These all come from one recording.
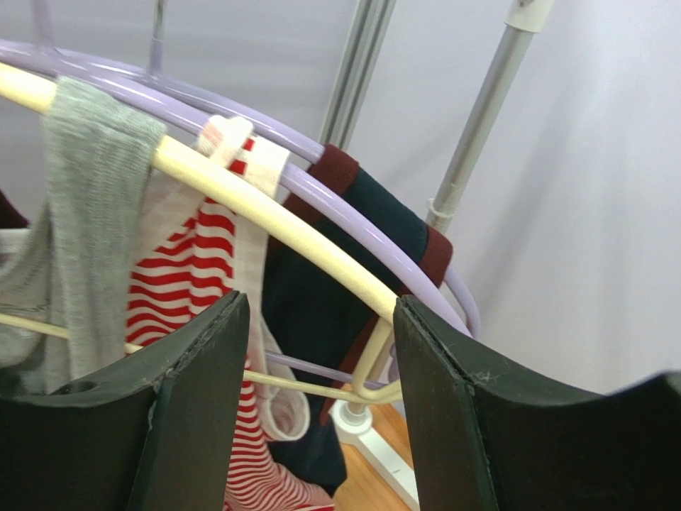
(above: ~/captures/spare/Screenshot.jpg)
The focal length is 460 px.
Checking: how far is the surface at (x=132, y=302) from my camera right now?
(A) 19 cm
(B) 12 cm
(A)

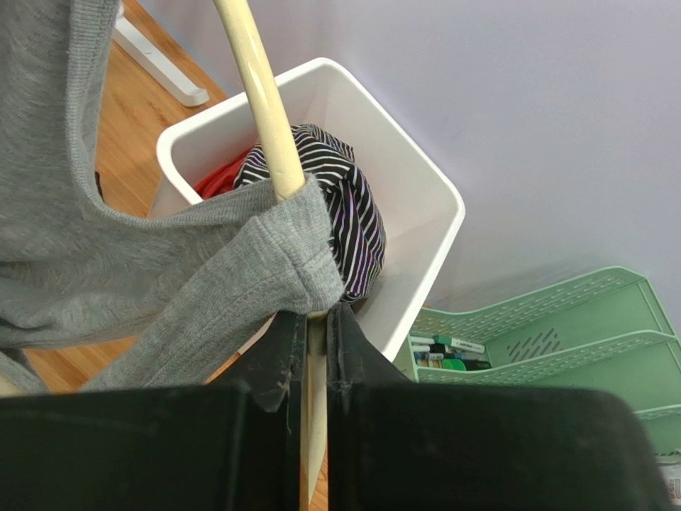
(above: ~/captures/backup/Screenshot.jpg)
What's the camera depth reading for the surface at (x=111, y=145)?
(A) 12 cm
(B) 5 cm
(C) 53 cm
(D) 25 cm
(C)

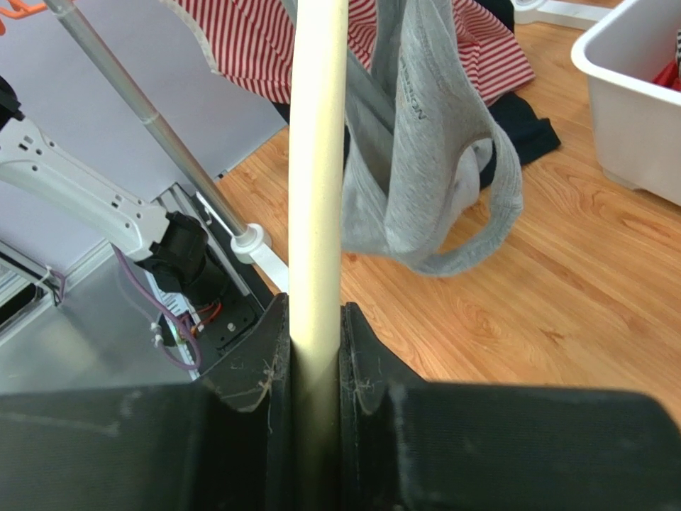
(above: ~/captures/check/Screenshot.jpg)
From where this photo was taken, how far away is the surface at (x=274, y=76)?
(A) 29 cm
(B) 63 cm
(B)

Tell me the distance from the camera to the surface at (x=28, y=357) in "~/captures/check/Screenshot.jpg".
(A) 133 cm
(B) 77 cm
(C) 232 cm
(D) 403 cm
(B)

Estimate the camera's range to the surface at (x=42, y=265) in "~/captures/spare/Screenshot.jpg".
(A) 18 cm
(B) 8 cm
(A)

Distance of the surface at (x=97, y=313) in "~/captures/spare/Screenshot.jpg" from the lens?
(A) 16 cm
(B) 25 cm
(A)

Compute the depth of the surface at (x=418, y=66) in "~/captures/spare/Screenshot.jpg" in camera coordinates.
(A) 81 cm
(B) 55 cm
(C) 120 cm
(B)

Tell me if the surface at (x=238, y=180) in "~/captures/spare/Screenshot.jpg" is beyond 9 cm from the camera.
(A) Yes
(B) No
(A)

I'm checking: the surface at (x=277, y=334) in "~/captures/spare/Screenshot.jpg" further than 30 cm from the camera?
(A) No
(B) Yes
(A)

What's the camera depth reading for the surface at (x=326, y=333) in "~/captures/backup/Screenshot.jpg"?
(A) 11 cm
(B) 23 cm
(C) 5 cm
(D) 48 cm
(A)

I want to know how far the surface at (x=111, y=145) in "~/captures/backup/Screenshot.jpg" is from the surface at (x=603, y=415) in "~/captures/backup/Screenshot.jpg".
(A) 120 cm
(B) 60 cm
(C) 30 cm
(B)

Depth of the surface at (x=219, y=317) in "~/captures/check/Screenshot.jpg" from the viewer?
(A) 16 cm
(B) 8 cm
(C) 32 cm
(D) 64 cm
(D)

